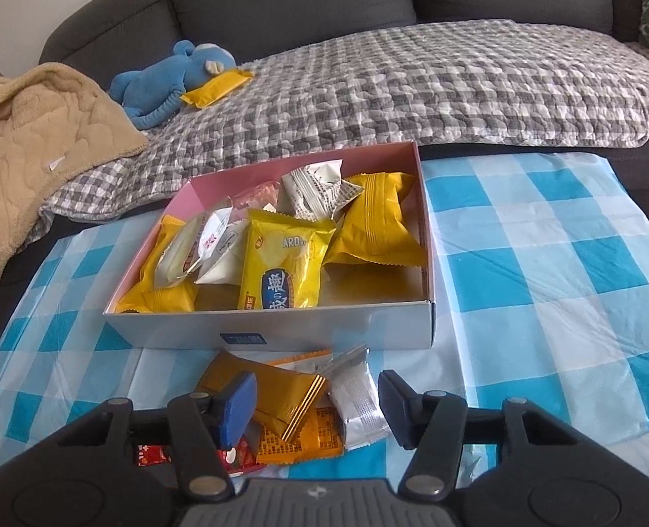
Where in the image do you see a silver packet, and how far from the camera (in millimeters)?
(358, 404), 187 millimeters

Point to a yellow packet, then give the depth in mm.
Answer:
(218, 88), 587 mm

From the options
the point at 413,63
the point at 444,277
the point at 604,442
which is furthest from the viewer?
the point at 413,63

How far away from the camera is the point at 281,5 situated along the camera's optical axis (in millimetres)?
706

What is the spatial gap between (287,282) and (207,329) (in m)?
0.07

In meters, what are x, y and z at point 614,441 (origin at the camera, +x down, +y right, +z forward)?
(0.096, 0.168, 0.142)

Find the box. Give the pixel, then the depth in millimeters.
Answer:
(319, 328), 222 millimeters

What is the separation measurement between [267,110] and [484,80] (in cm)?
27.3

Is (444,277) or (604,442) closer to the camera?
(604,442)

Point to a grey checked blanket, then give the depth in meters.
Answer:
(418, 81), 0.389 meters

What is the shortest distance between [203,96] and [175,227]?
1.250 ft

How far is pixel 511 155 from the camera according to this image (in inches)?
14.21

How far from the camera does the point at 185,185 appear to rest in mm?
386

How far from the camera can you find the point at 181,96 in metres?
0.59

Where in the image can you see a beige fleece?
(13,120)

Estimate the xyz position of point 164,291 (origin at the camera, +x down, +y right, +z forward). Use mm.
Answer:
(21, -126, 271)

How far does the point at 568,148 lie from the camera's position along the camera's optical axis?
1.150 feet

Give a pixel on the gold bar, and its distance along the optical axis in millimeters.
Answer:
[269,392], 199 millimeters

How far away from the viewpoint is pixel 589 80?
34.3 cm

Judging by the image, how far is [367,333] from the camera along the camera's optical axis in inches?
8.62

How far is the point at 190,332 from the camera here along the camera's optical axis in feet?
0.82

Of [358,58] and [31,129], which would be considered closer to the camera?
[358,58]

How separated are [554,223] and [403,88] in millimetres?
232
